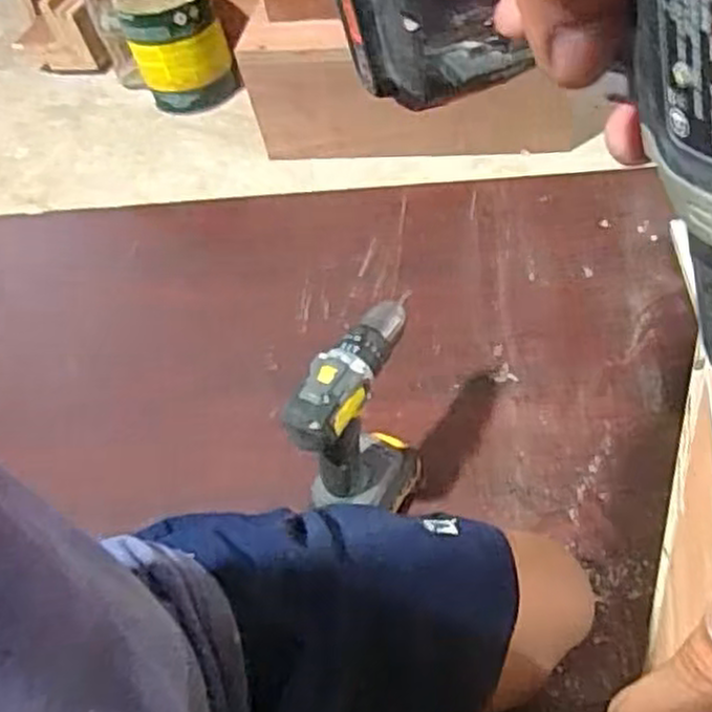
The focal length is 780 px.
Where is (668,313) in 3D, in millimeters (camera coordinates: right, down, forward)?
(410, -58, 962)

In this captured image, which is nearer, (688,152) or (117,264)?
(688,152)

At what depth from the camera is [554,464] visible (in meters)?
0.872

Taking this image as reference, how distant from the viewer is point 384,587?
0.618 metres

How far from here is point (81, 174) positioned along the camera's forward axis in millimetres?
1420

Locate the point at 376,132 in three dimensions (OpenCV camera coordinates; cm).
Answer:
(4.1, -37.2, 125.5)

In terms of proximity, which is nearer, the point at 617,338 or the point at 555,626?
the point at 555,626

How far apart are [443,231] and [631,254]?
0.919 ft

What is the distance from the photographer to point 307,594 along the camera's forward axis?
600 mm

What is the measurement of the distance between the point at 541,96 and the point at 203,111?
0.650m

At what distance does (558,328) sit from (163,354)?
0.502 meters

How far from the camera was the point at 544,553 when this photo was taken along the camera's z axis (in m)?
0.713

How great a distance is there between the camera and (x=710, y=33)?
107mm

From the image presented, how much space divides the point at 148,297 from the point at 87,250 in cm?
16.9

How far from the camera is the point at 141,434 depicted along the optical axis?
1.008 meters

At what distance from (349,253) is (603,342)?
0.395 m

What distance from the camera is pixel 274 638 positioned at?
0.576 meters

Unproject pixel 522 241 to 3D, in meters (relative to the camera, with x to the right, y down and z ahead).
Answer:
(0.244, -0.168, 1.081)

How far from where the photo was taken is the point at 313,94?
1197mm

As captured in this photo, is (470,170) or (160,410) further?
(470,170)

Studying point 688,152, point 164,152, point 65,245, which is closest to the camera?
point 688,152

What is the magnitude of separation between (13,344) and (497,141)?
0.752 m

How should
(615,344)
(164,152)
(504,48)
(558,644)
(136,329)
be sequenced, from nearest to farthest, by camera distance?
(504,48) → (558,644) → (615,344) → (136,329) → (164,152)
